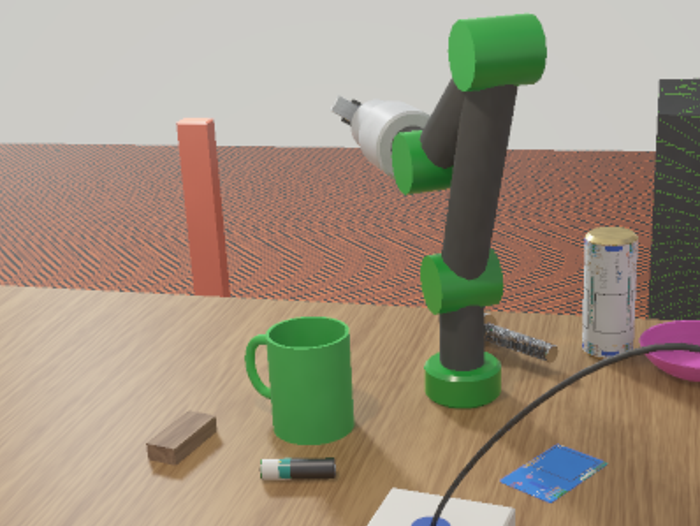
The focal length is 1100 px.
Relative to the camera, the surface at x=291, y=442 sits at a depth of 102.6 centimeters.
The z-distance from the camera to the block @ x=182, y=437 is 101.3 centimeters.
Of the can @ x=609, y=291 and the surface at x=111, y=486, the one farther from the camera is the can @ x=609, y=291.
The camera sees the surface at x=533, y=460 at a depth of 97.5 centimeters.
The distance of the mug @ x=306, y=379 from the battery @ x=298, y=468 is about 8.6 centimeters.
The image puts the mug @ x=306, y=379 at a depth of 99.9 centimeters.
